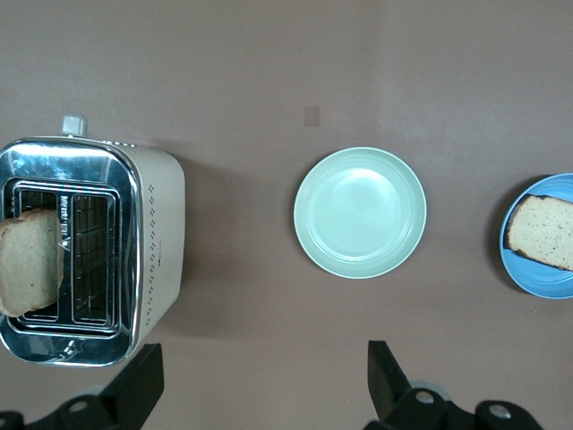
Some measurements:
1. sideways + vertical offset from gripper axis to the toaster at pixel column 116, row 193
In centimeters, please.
Left: 16.6 cm / up: 7.2 cm.
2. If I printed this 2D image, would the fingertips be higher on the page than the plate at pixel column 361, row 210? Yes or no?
No.
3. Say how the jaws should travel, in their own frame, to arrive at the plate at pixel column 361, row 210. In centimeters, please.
Right: 12.0 cm / up: 4.3 cm / forward: 37.5 cm.
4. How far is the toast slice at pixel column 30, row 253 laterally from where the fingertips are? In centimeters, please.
Left: 25.2 cm.
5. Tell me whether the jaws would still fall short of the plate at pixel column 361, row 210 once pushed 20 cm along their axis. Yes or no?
Yes.
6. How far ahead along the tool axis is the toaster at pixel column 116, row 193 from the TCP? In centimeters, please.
About 19.5 cm.
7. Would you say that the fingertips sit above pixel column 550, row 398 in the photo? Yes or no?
Yes.
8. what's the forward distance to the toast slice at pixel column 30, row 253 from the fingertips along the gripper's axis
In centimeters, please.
About 18.6 cm.
